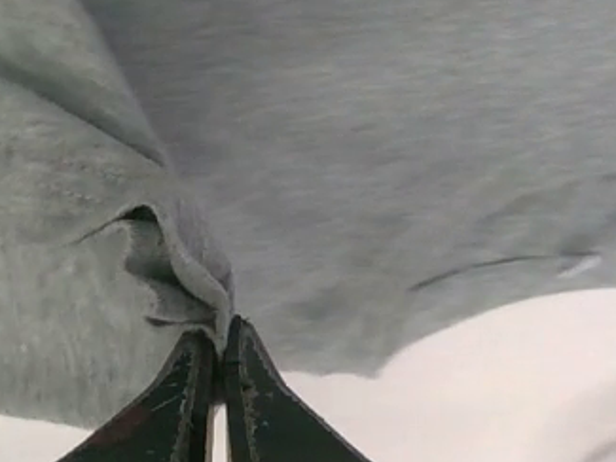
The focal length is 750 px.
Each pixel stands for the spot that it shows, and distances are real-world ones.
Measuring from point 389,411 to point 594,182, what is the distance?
0.422 ft

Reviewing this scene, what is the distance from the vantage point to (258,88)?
225 millimetres

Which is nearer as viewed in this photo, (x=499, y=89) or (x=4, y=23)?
(x=4, y=23)

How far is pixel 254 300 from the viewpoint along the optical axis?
26.5 cm

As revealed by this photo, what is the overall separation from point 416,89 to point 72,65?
10.8 centimetres

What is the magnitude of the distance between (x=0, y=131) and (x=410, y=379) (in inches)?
8.07

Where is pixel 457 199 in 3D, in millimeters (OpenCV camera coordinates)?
(52, -11, 267)

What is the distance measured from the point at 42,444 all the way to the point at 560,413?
0.234m

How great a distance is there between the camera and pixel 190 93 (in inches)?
8.67

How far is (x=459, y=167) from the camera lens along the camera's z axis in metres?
0.259

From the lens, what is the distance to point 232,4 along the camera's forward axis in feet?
0.681

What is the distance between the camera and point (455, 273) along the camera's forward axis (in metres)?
0.284

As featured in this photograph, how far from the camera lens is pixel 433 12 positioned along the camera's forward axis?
22.3cm

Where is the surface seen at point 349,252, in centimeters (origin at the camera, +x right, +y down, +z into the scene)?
(1.4, 0.8, 26.8)

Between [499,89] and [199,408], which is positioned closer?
[199,408]

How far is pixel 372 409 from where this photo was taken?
0.325 m

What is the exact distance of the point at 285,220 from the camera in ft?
0.828

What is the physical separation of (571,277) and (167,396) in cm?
23.0

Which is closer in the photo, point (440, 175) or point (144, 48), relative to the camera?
point (144, 48)

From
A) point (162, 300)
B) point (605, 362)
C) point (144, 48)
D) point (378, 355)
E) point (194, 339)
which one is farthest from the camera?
point (605, 362)

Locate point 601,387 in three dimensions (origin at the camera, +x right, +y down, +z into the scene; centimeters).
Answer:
(13.4, 7.2, 35.1)

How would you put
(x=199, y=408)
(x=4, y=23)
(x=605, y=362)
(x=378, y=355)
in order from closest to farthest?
(x=199, y=408) < (x=4, y=23) < (x=378, y=355) < (x=605, y=362)

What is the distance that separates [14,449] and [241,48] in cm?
19.2
